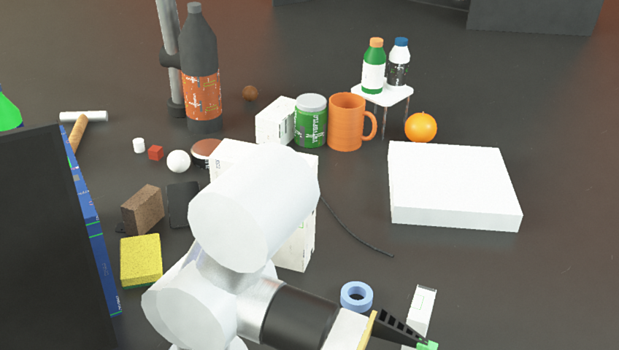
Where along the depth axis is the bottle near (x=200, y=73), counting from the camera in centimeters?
about 128.2 centimetres
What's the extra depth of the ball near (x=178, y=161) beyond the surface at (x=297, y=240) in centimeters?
about 25.1 centimetres
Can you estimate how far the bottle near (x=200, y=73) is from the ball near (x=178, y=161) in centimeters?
about 22.2 centimetres
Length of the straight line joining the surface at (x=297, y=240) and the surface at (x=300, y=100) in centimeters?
about 44.0 centimetres
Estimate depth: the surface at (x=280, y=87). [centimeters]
about 160.2 centimetres
